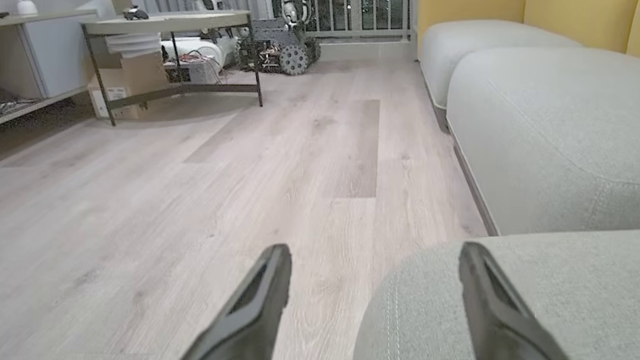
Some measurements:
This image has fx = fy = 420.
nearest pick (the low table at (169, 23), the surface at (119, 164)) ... surface at (119, 164)
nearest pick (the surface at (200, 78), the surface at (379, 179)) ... surface at (379, 179)
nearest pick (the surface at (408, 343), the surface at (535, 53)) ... surface at (408, 343)
